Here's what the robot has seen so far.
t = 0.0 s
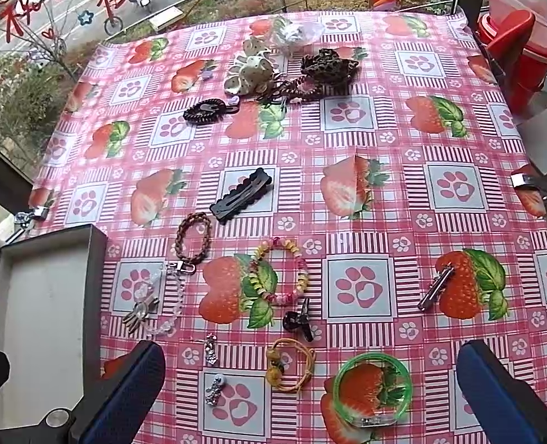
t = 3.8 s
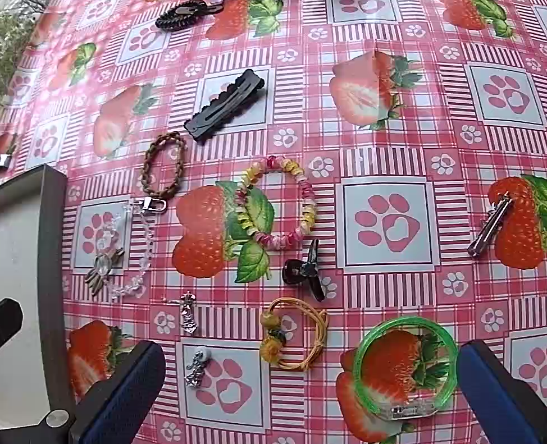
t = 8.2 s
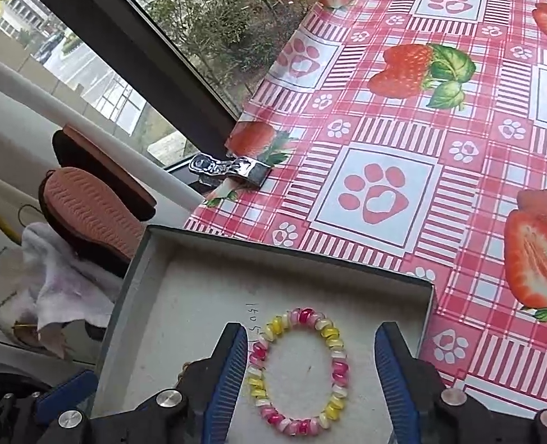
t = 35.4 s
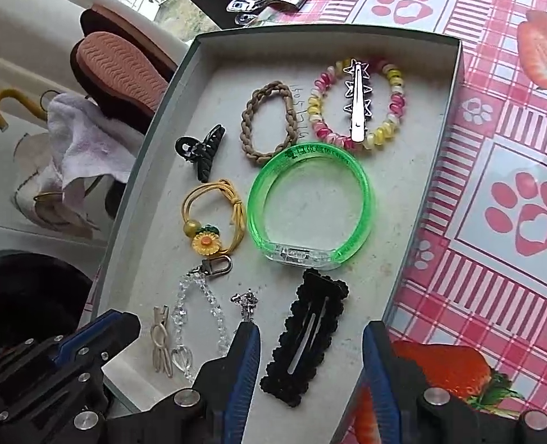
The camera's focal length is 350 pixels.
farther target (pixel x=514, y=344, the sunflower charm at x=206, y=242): The sunflower charm at x=206, y=242
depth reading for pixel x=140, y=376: 26 centimeters
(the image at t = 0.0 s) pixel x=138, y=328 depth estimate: 37 centimeters
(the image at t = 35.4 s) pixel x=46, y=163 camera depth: 59 centimeters
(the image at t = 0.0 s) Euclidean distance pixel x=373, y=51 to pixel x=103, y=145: 48 centimeters
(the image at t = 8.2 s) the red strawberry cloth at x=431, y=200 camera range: 20 centimeters
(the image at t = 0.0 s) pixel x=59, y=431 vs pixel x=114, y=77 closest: Pixel x=59, y=431
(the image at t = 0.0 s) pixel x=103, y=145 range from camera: 52 centimeters
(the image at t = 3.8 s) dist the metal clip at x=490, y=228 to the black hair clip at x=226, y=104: 25 centimeters
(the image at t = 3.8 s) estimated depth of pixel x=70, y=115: 36 centimeters
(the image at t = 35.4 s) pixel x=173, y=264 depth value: 26 centimeters
